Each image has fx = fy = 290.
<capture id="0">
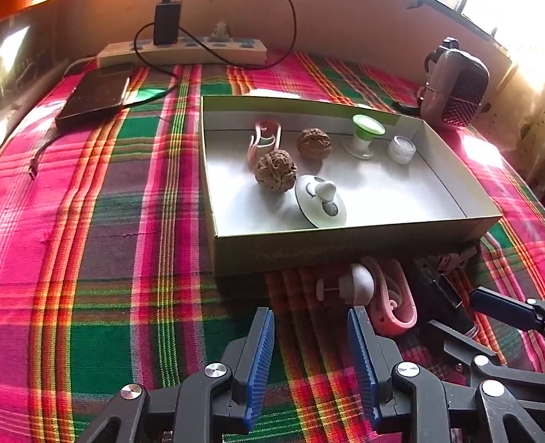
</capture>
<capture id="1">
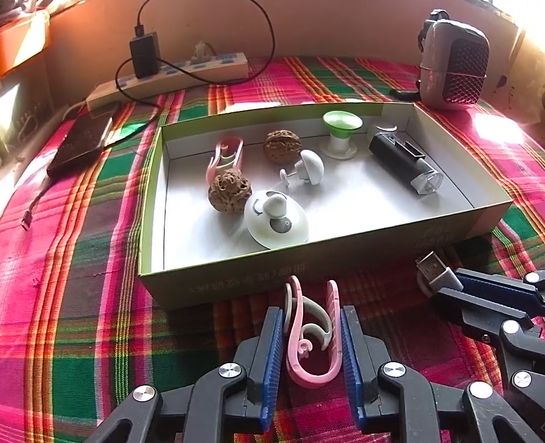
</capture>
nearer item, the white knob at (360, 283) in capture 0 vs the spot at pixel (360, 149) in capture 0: white knob at (360, 283) in capture 0
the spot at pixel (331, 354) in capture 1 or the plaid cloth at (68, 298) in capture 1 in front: spot at pixel (331, 354) in capture 1
